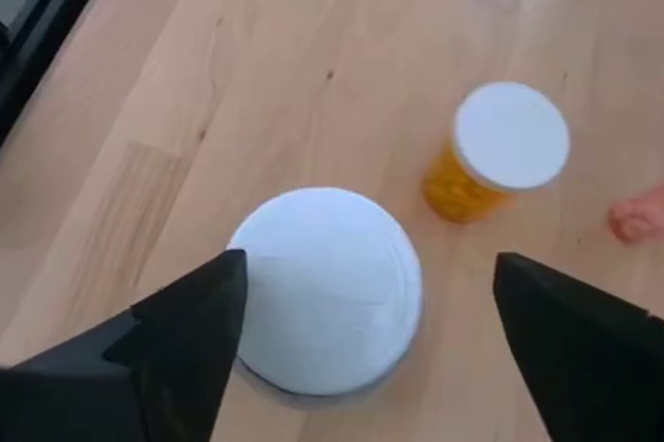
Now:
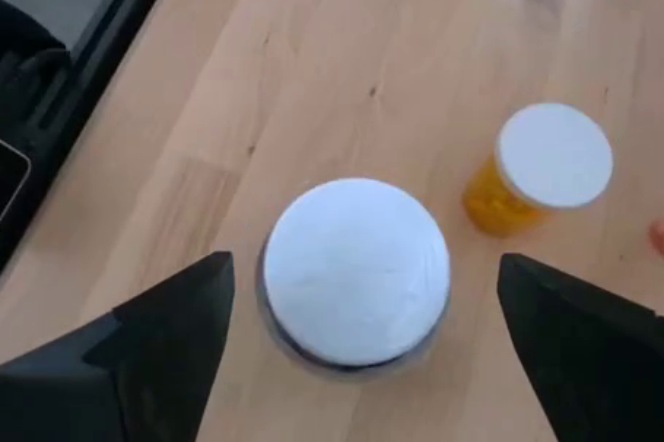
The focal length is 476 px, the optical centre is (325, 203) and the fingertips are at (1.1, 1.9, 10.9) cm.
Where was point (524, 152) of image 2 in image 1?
[482, 131]
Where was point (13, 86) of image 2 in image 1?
out of view
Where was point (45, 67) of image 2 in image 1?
out of view
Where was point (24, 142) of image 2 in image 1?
out of view
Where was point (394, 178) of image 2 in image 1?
[353, 165]
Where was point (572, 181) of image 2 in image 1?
[529, 162]
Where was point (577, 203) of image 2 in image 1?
[535, 184]
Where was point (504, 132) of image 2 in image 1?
[461, 109]
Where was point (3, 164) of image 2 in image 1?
out of view
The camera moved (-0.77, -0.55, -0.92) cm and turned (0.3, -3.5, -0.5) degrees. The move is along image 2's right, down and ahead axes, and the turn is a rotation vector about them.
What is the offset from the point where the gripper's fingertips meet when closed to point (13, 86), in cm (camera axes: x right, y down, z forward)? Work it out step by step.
In image 1: out of view, so can't triangulate
Estimated depth ~ 22.8 cm
Right of the camera ~ -15.1 cm
Down from the camera ~ -5.6 cm
From the fingertips = (right, down, depth) - fingertips = (-15.1, -5.6, 22.8) - (1.1, 1.9, 10.9) = (-16.2, -7.5, 11.9) cm
Would closing now pinch that exact spot? no
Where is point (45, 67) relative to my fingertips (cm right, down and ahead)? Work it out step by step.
In image 1: out of view, so can't triangulate
Estimated depth ~ 25.3 cm
Right of the camera = (x - centre x) * depth / focal length = (45 - 325) * 25.3 / 476 = -14.9 cm
Down from the camera = (y - centre y) * depth / focal length = (67 - 203) * 25.3 / 476 = -7.2 cm
From the fingertips = (right, down, depth) - fingertips = (-14.9, -7.2, 25.3) - (1.1, 1.9, 10.9) = (-16.0, -9.1, 14.4) cm
Would closing now pinch that exact spot? no
